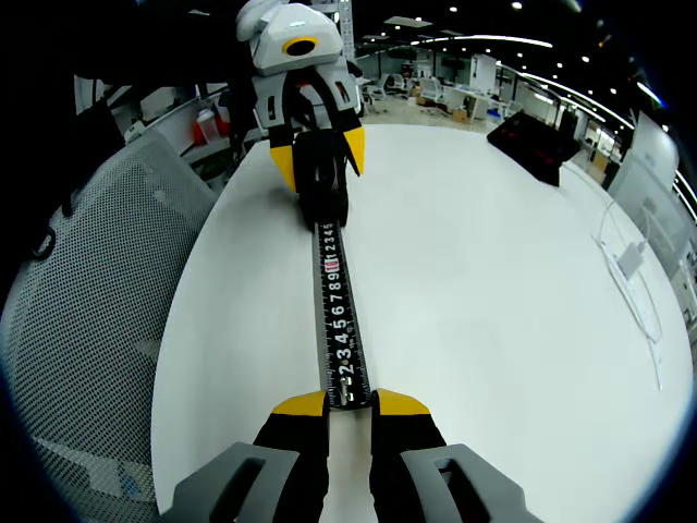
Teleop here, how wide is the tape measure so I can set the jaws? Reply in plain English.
Somewhere near 1.0 inches.
